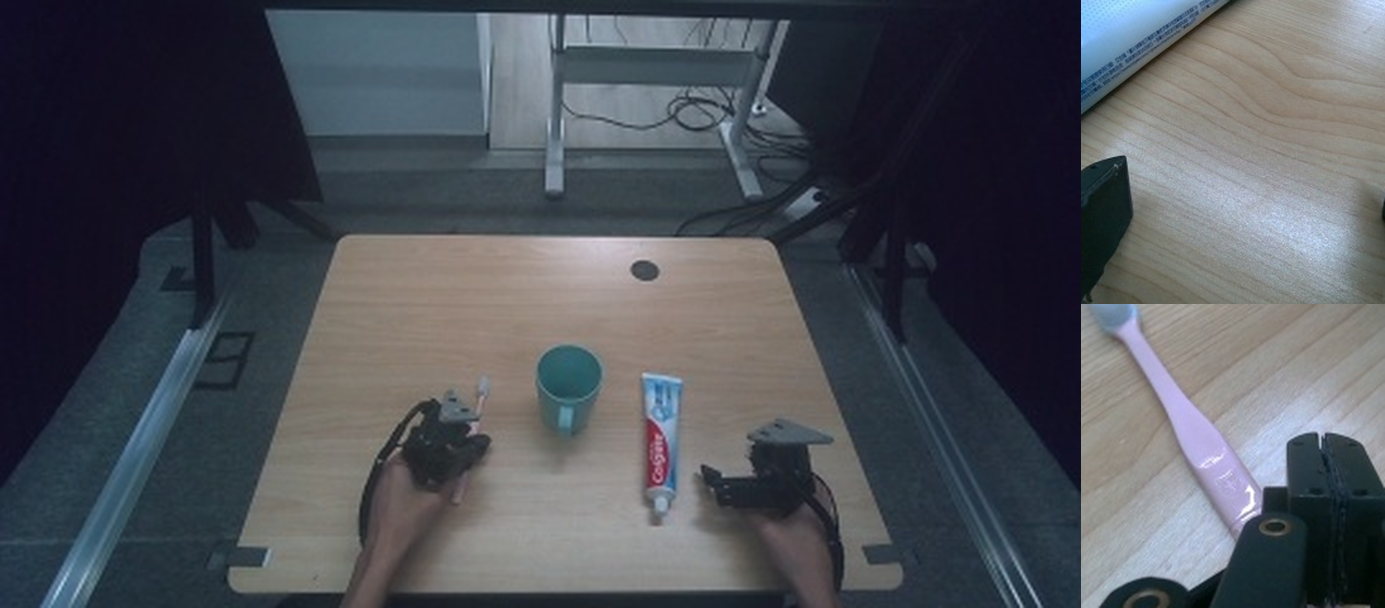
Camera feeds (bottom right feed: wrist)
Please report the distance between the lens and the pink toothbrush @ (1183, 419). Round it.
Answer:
That's 12 cm.
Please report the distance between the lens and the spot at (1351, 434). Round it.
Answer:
That's 12 cm.
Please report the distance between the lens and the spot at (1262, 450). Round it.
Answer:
That's 12 cm.
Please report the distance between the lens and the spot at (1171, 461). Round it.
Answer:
That's 12 cm.
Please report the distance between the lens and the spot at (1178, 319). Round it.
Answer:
That's 14 cm.
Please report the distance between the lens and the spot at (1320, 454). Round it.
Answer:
That's 9 cm.
